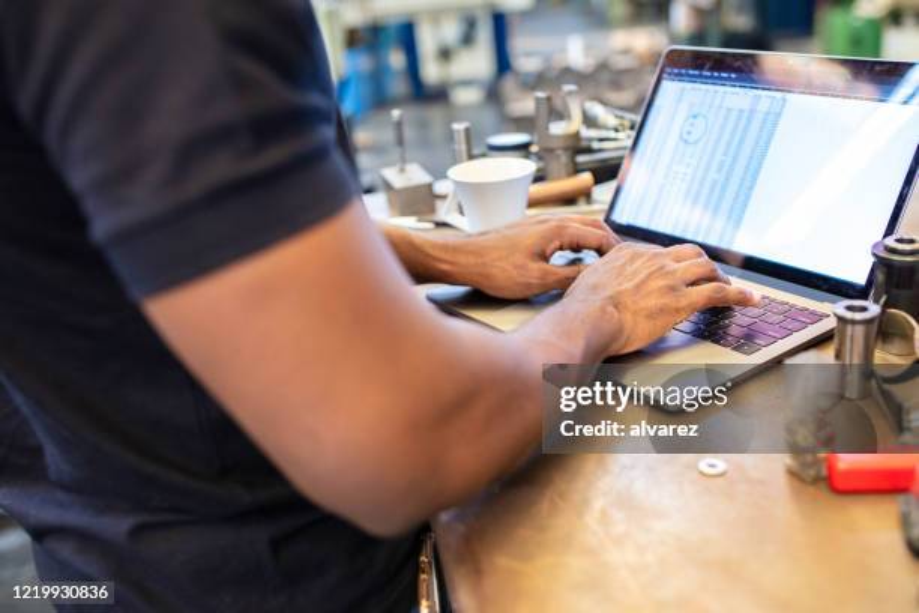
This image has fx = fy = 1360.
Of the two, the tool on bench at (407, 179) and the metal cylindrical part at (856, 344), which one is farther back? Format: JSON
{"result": "tool on bench"}
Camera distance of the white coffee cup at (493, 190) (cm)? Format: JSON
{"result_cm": 131.6}
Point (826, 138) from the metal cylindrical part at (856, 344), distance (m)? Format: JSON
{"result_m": 0.220}
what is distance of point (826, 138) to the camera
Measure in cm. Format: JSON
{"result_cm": 113.3}
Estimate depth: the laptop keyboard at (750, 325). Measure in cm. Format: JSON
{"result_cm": 109.9}
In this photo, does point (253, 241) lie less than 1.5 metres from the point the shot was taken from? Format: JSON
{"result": true}
